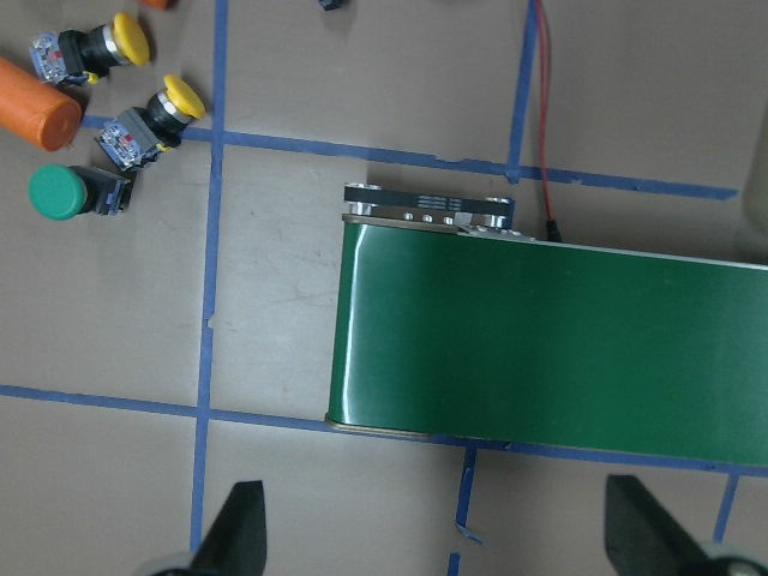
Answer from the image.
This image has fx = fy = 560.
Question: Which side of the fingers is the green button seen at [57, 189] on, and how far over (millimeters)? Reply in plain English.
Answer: Lining my fingers up with the green button seen at [57, 189] takes a sideways move of 240mm left.

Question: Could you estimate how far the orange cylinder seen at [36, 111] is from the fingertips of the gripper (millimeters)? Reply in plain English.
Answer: The orange cylinder seen at [36, 111] is located 404mm from the end effector's fingertips.

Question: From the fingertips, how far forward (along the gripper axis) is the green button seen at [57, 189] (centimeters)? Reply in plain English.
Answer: Only counting the approach direction, the green button seen at [57, 189] is forward of the fingertip plane by 23.1cm.

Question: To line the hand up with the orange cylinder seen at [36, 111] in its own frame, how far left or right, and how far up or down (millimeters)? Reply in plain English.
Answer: The sideways and vertical offset from the gripper's axis to the orange cylinder seen at [36, 111] is 268mm left and 159mm up.

